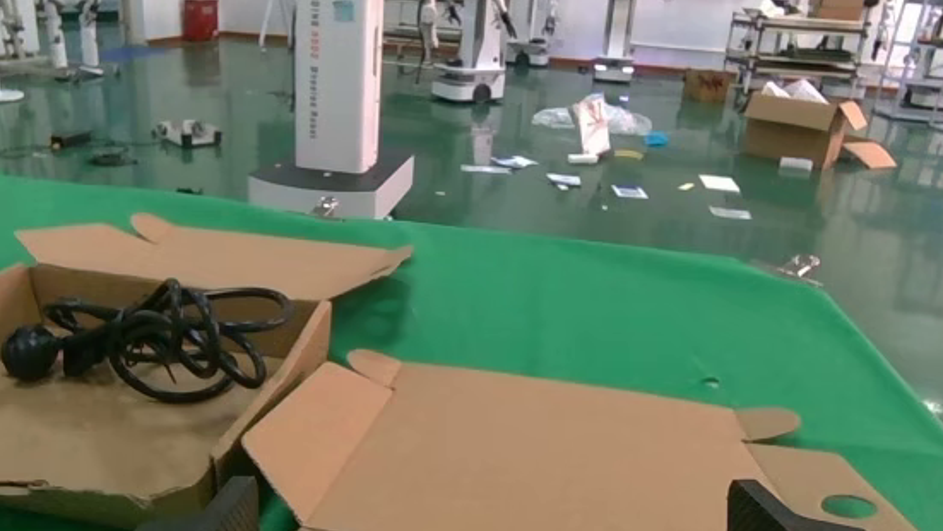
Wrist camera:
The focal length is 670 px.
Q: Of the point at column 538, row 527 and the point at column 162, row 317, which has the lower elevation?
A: the point at column 538, row 527
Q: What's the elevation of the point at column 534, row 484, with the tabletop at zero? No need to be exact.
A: 3cm
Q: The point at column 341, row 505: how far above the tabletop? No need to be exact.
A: 5cm
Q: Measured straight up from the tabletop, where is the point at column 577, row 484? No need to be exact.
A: 3cm
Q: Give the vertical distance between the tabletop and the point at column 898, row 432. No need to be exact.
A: 0cm
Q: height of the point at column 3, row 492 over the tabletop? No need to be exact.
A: 4cm
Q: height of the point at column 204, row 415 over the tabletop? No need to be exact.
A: 0cm
